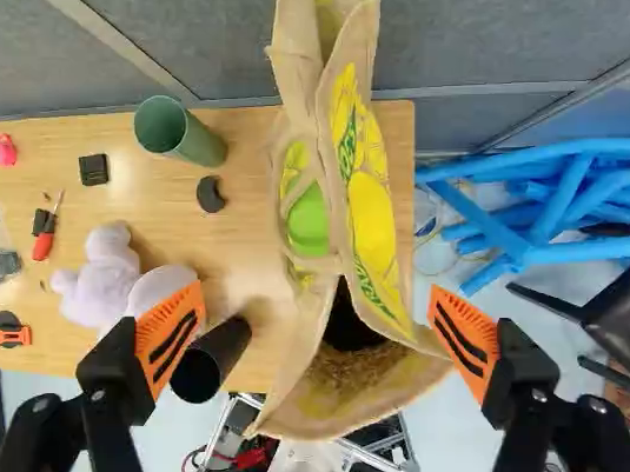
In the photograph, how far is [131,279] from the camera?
0.539 metres

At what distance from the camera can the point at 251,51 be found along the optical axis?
45.2cm

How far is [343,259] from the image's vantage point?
0.272 metres

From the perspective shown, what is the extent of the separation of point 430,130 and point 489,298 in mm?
821

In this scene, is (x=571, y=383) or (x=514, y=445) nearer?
(x=514, y=445)

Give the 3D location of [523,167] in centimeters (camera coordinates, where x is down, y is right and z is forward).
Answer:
(-26.5, 80.2, 106.9)

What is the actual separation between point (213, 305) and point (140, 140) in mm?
354

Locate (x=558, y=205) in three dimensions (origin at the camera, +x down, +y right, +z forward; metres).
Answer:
(-0.104, 0.818, 0.931)

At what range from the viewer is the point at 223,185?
1.948 ft

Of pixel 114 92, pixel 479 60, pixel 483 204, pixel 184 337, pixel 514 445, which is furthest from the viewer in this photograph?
pixel 483 204

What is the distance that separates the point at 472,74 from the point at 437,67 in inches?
3.31

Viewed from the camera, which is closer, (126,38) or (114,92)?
(126,38)

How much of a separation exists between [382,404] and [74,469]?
2127 mm

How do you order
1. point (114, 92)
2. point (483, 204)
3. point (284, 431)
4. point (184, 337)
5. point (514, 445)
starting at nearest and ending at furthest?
point (514, 445) < point (184, 337) < point (284, 431) < point (114, 92) < point (483, 204)

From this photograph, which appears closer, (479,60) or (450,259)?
(479,60)

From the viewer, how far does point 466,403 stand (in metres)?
1.268

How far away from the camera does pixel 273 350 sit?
0.601 metres

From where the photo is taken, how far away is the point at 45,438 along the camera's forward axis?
0.090 meters

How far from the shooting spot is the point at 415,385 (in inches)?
10.04

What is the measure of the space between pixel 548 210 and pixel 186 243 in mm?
1116

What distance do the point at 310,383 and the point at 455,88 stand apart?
2.054 ft

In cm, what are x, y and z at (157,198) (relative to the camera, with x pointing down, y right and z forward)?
(-8.4, -35.0, 61.0)

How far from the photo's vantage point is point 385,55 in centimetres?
46.9
